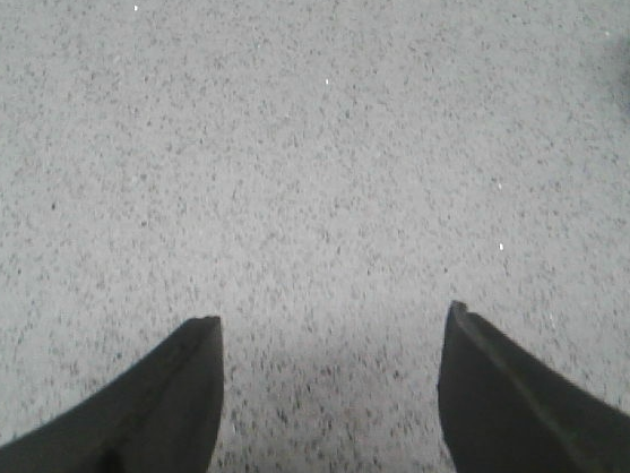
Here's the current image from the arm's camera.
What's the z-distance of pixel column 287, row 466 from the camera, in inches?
Roughly 10 inches from the viewpoint.

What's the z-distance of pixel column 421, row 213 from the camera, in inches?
Roughly 12 inches from the viewpoint.

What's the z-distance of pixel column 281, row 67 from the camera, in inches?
Roughly 14 inches from the viewpoint.

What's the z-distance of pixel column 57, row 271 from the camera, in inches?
Roughly 11 inches from the viewpoint.

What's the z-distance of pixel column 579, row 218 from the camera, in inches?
Roughly 12 inches from the viewpoint.

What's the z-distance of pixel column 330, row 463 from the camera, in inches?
Roughly 10 inches from the viewpoint.

